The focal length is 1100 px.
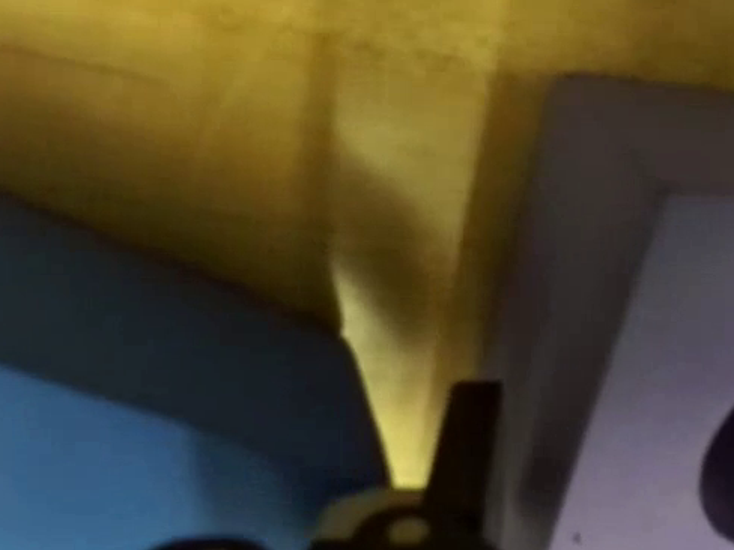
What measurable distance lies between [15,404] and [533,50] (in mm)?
81

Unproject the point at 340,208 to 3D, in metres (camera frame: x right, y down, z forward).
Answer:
(-0.003, -0.010, 0.163)

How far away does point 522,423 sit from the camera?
0.15m

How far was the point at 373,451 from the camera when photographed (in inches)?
5.80

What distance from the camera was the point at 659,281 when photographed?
12.4 centimetres

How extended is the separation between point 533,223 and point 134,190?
54mm

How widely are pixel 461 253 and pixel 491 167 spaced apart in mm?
15

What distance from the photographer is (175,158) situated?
15.5cm

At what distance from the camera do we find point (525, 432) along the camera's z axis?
14.9cm

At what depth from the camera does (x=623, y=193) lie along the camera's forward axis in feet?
0.42

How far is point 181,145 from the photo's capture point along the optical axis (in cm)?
15.4

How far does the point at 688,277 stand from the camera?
0.12 m

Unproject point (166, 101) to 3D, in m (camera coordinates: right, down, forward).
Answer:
(-0.025, -0.022, 0.151)

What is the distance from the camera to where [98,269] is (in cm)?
15.1

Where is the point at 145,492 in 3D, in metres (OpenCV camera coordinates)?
(-0.025, 0.025, 0.132)

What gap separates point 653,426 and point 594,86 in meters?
0.05

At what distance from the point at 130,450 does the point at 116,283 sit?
2.9 cm

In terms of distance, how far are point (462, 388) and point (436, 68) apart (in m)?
0.04
